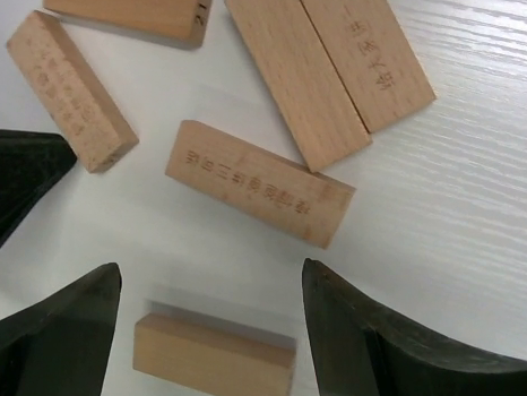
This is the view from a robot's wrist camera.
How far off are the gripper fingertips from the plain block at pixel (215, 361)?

6.8 cm

